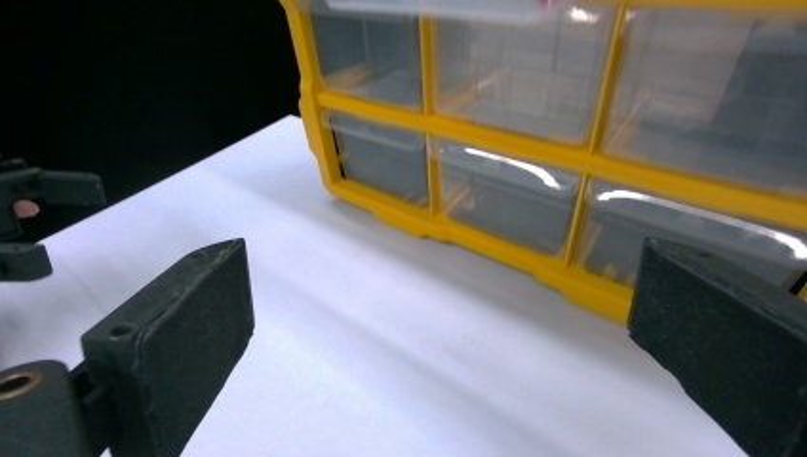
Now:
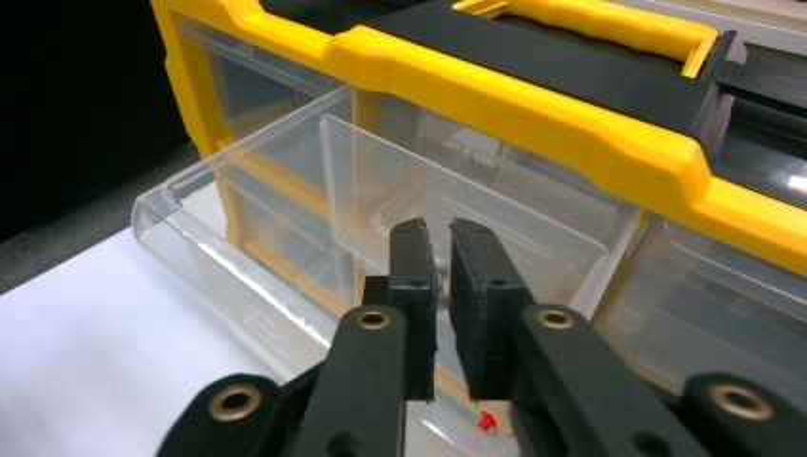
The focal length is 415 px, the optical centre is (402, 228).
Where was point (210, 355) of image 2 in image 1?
[292, 228]
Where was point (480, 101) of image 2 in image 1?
out of view
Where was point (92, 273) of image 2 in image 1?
[185, 187]
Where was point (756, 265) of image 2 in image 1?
out of view
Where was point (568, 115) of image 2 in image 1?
out of view
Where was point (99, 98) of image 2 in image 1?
[177, 118]
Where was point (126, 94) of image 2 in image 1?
[199, 114]
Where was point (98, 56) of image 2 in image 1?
[176, 80]
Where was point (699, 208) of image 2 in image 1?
out of view
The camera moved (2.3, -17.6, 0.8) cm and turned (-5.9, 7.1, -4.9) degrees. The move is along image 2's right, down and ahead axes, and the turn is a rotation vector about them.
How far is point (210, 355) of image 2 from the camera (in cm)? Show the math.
Match in image 1: (292, 228)
Lens distortion: small
With the camera's turn undone = (292, 228) rotated by (5.9, -7.1, 4.9) degrees = (236, 172)
Parallax in y = 172 - 355 = -183 px
Pixels from centre = 172 - 228 = -56 px
Depth = (focal length * move down - pixels from centre * move ahead) / parallax = (415 * (-17.6) - (-56) * 0.8) / (-183) = (-7304 - (-44.8)) / (-183) = -7259.2 / (-183) = 39.7 cm
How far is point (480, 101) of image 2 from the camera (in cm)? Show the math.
Match in image 1: out of view, so can't triangulate
Depth ≈ 14.1 cm
